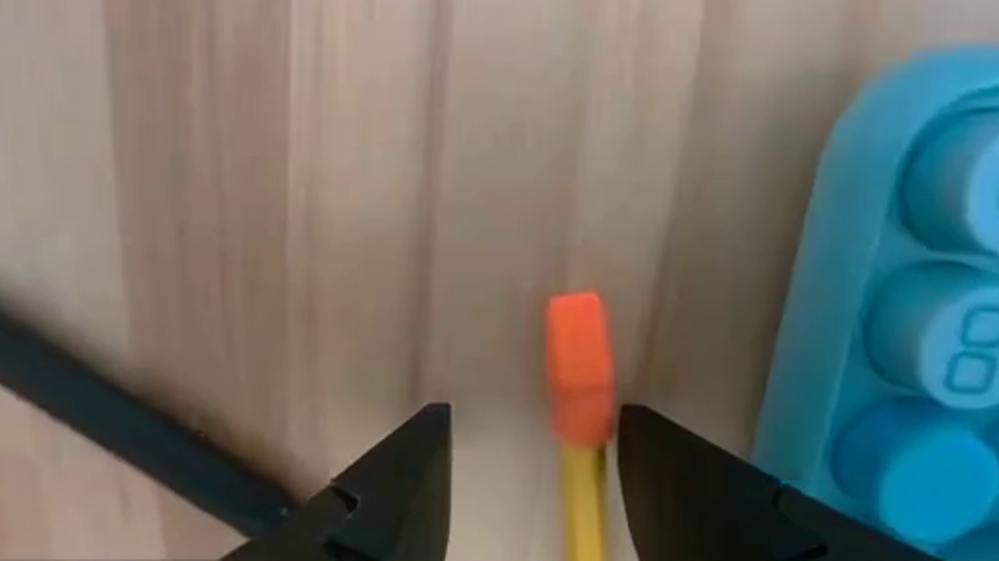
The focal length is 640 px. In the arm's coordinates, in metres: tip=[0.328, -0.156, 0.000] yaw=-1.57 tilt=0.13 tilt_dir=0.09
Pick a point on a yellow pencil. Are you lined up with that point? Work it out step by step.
Yellow pencil: at (585, 532)
Where the gripper would land: (539, 420)
Offset right in the picture ≈ 0.009 m
Offset up in the picture ≈ -0.021 m
Picture right, in the arm's axes = (cos(yaw), sin(yaw)) = (cos(-1.57), sin(-1.57)) = (0.001, -1.000)
Picture up, in the arm's axes = (-sin(yaw), cos(yaw)) = (1.000, 0.001)
Move = offset right × picture right + offset up × picture up = 0.009 × (0.001, -1.000) + (-0.021) × (1.000, 0.001) = (-0.021, -0.009) m
Goal = tip + move = (0.328, -0.156) + (-0.021, -0.009) = (0.307, -0.165) m
Distance to move = √((-0.021)² + (-0.009)²) = 0.023 m
Lined up (within 0.02 m)? 0.023 ≥ 0.02, so no
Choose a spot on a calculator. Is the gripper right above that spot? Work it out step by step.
Calculator: at (958, 297)
Where the gripper would land: (539, 420)
Offset right in the picture ≈ 0.050 m
Offset up in the picture ≈ 0.028 m
Picture right, in the arm's axes = (cos(yaw), sin(yaw)) = (cos(-1.57), sin(-1.57)) = (0.001, -1.000)
Picture up, in the arm's axes = (-sin(yaw), cos(yaw)) = (1.000, 0.001)
Move = offset right × picture right + offset up × picture up = 0.050 × (0.001, -1.000) + 0.028 × (1.000, 0.001) = (0.028, -0.050) m
Goal = tip + move = (0.328, -0.156) + (0.028, -0.050) = (0.356, -0.206) m
Distance to move = √(0.028² + (-0.050)²) = 0.057 m
Lined up (within 0.02 m)? 0.057 ≥ 0.02, so no
